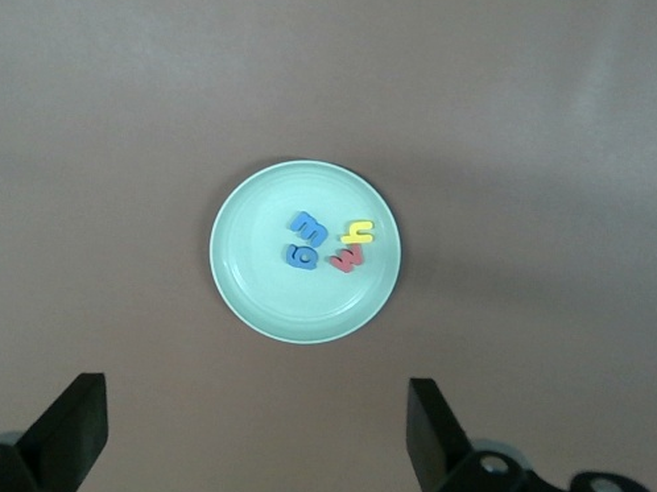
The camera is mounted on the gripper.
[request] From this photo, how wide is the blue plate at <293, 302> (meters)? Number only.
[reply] 0.200
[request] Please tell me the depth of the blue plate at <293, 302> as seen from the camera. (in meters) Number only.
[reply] 0.570
